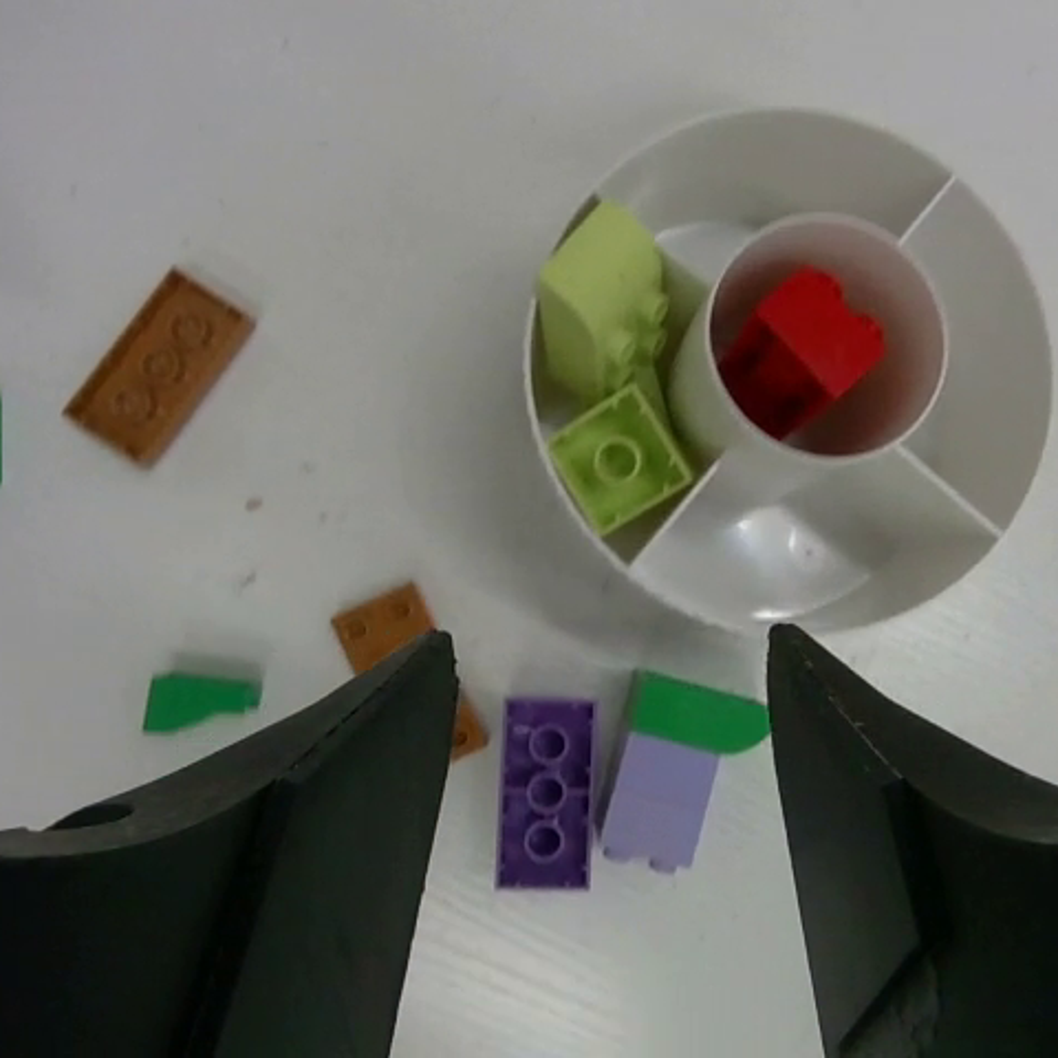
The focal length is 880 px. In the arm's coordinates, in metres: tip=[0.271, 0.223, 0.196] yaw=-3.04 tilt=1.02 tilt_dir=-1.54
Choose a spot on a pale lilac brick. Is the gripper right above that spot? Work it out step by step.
Pale lilac brick: pixel (657, 812)
Spot straight below the gripper: (575, 656)
Gap right in the image ≈ 0.026 m
Gap up in the image ≈ -0.051 m
Image right, in the arm's axes = (cos(yaw), sin(yaw)) = (cos(-3.04), sin(-3.04)) = (-0.995, -0.101)
Image up, in the arm's axes = (-sin(yaw), cos(yaw)) = (0.101, -0.995)
Move = gap right · image right + gap up · image up = 0.026 · (-0.995, -0.101) + (-0.051) · (0.101, -0.995) = (-0.031, 0.048) m
Goal = tip + move = (0.271, 0.223) + (-0.031, 0.048) = (0.240, 0.271) m
Distance to move = √((-0.031)² + 0.048²) = 0.057 m
Lined up (within 0.02 m)? 0.057 ≥ 0.02, so no
